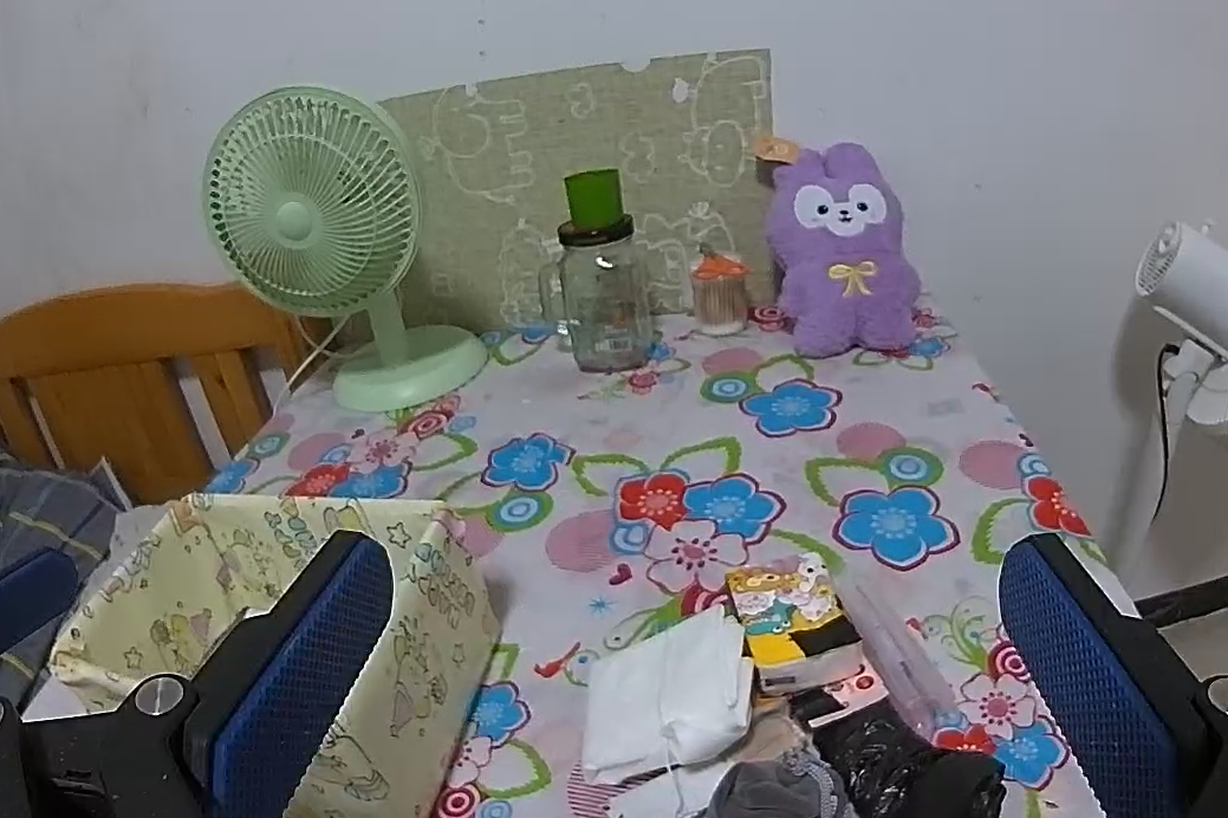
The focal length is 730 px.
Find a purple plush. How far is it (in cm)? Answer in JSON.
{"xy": [850, 285], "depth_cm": 66.4}
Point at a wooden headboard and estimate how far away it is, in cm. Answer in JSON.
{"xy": [95, 359], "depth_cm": 82.3}
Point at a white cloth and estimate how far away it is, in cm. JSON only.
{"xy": [673, 696], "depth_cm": 28.6}
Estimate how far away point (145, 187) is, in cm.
76.3
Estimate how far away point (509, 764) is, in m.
0.30
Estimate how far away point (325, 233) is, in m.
0.56
